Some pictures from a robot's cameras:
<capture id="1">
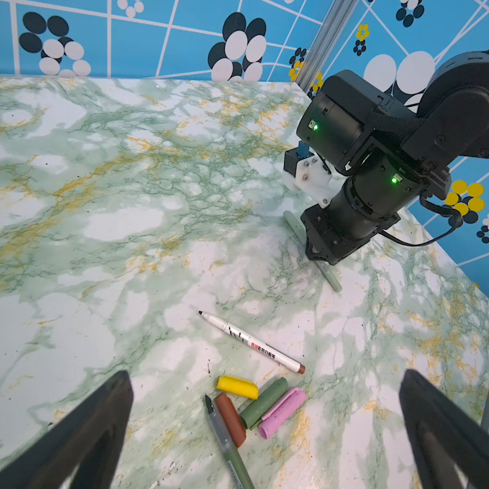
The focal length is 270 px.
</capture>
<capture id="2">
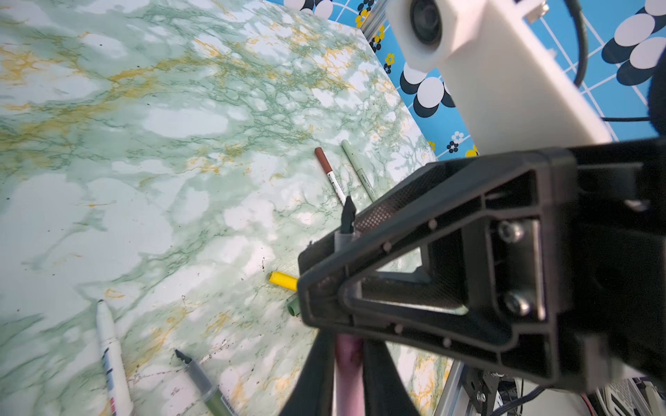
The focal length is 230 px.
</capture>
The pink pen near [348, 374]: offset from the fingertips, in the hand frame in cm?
Right by 0.1 cm, down by 0.2 cm, back by 1.5 cm
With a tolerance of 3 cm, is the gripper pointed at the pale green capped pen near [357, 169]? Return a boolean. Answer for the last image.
False
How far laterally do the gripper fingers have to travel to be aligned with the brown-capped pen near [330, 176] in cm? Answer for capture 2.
Left by 2.3 cm
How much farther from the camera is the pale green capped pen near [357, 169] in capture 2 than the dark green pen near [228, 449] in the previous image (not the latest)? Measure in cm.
17.4 cm
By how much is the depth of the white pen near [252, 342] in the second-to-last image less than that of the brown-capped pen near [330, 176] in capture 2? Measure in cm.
6.8 cm
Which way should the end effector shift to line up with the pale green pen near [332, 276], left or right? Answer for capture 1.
Right
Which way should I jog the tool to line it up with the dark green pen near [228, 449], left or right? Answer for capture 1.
Left
